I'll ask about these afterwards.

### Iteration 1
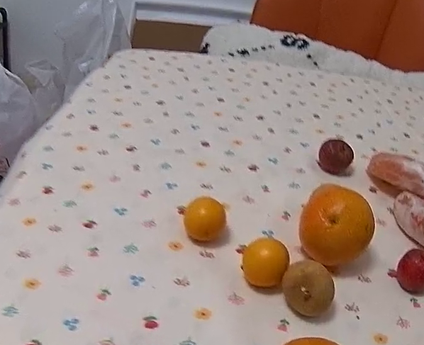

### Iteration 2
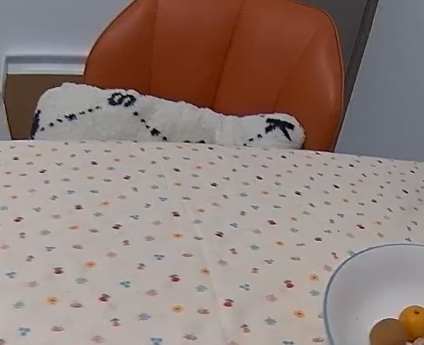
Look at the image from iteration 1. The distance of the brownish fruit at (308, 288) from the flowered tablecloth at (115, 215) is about twelve centimetres.
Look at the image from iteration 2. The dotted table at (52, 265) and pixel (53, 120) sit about fifty centimetres from each other.
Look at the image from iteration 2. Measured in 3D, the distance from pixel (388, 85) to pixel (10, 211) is one hundred fifty-four centimetres.
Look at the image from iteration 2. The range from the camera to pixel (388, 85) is one hundred sixty-four centimetres.
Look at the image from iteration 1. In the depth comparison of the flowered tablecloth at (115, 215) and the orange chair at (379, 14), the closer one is the flowered tablecloth.
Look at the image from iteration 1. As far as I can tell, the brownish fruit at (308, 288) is twenty-one centimetres from the camera.
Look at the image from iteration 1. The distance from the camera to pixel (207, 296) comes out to twenty-three centimetres.
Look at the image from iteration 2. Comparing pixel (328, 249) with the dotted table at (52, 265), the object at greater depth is pixel (328, 249).
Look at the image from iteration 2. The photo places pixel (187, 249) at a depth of thirty-eight centimetres.
